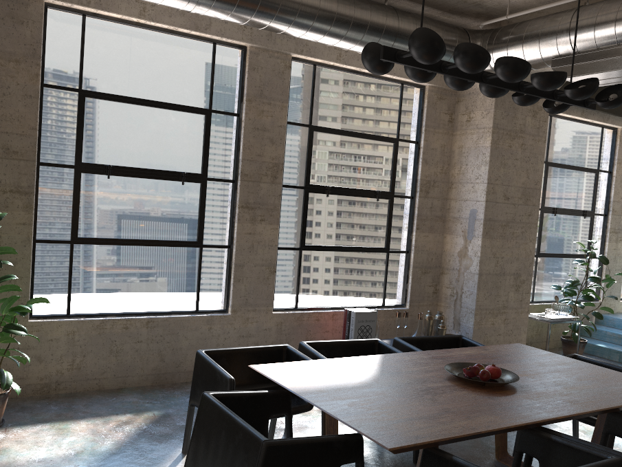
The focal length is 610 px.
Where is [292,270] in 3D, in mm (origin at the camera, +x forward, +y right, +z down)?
(6216, -190, 379)

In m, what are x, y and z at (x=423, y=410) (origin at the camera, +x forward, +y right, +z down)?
(3.04, 0.56, 0.88)

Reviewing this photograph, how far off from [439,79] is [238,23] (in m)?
2.69

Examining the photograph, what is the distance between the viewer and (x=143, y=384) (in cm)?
540

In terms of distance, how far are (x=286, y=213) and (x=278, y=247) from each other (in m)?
0.35

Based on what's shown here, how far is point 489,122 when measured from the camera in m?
6.71

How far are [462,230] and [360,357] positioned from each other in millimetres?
3408

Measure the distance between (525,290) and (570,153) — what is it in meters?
2.39

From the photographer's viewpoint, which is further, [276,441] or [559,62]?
[559,62]

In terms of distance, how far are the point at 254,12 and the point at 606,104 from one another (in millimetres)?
2734

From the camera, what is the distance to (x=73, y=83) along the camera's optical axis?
16.2 feet

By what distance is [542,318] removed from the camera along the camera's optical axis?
7403 millimetres

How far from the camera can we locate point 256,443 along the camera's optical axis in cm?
257

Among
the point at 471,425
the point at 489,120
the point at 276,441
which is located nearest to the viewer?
the point at 276,441

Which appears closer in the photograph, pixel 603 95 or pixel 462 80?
pixel 462 80

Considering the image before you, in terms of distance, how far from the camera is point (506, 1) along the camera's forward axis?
5893 millimetres

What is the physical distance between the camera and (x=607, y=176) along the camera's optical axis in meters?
8.95

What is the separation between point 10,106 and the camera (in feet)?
15.2

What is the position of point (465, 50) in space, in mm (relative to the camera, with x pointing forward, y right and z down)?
(3127, 785, -928)

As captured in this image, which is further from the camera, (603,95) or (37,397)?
(37,397)

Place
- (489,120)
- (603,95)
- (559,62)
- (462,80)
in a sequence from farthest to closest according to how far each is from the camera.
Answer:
(489,120) → (559,62) → (603,95) → (462,80)

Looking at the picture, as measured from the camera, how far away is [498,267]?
691cm

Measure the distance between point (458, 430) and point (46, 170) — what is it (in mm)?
3787
